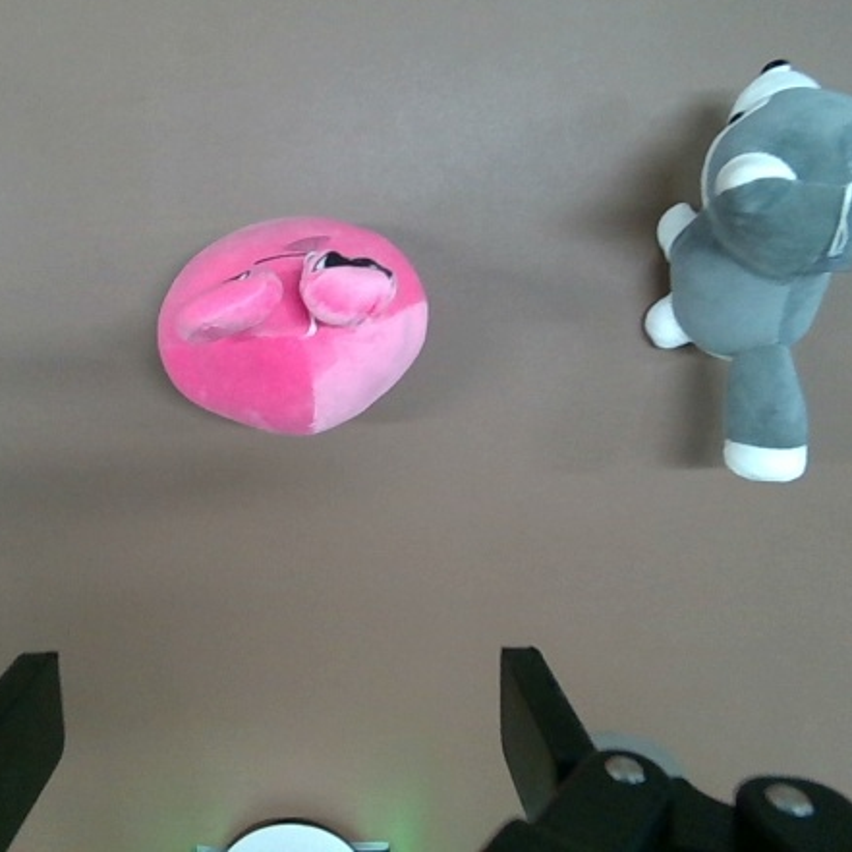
Distance from the jaw tips to the pink toy near x=294, y=319 along the approach axis? Answer: Approximately 292 mm.
Vertically, in the tool's frame, how far is it from the tool tip's line to the pink toy near x=294, y=319? Answer: Should be 69 mm up.
